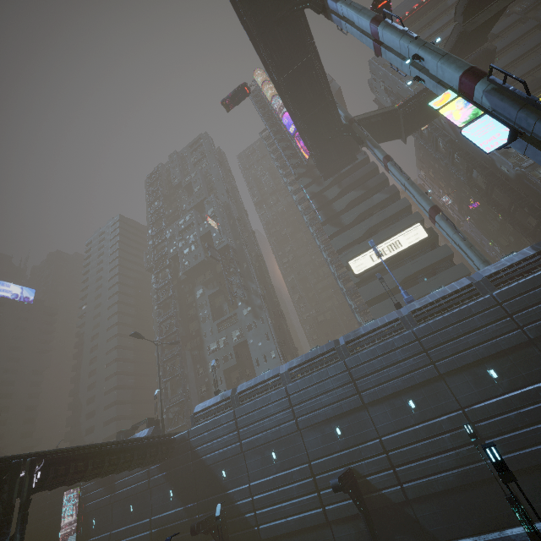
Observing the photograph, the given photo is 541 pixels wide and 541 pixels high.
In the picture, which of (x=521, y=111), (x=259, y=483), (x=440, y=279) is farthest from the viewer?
(x=440, y=279)

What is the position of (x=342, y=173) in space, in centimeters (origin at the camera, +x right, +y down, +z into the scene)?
(1215, -1627, 4547)

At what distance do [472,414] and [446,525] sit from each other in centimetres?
683

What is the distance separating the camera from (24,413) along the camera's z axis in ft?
218

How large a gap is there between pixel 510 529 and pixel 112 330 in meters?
71.4

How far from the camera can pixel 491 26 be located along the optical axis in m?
29.6

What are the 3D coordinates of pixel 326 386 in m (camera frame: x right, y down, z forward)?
(4.78, 9.88, 23.00)

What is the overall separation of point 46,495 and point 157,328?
93.5ft

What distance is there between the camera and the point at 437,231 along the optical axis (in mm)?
68062

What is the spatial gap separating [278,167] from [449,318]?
159 ft

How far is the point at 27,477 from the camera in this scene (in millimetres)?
18172

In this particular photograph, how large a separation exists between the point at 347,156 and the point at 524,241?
28752 mm

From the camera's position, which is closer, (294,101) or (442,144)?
(294,101)

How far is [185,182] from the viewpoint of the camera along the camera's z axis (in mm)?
70875

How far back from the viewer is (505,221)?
4038 cm

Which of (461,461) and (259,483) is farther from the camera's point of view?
(259,483)

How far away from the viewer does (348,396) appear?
21.9 metres

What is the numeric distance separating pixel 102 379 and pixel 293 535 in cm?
5541

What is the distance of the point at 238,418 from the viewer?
85.4 feet

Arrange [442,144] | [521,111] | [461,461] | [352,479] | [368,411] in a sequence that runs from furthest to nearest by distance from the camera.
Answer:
[442,144], [368,411], [352,479], [461,461], [521,111]

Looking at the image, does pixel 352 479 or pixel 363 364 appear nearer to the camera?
pixel 352 479

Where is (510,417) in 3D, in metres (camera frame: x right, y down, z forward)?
(15.07, 9.23, 17.02)

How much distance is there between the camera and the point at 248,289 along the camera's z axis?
49219mm
